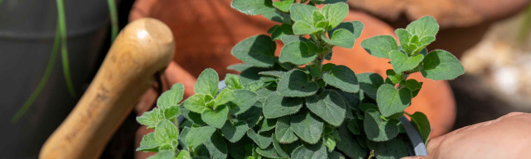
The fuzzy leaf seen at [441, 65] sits 0.28 meters from the camera.
